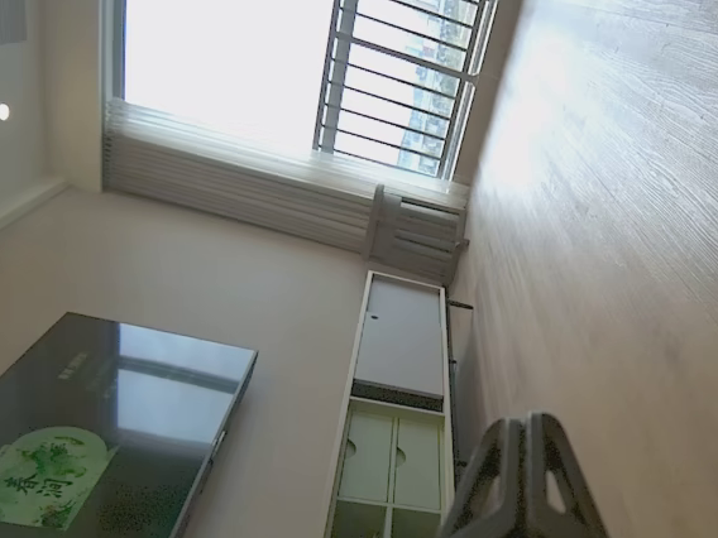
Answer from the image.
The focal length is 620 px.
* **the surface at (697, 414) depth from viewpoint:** 2.7 ft
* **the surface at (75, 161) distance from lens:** 13.8 ft
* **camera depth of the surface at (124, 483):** 6.8 ft
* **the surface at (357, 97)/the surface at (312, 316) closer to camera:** the surface at (312, 316)
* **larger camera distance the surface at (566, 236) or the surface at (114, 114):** the surface at (114, 114)
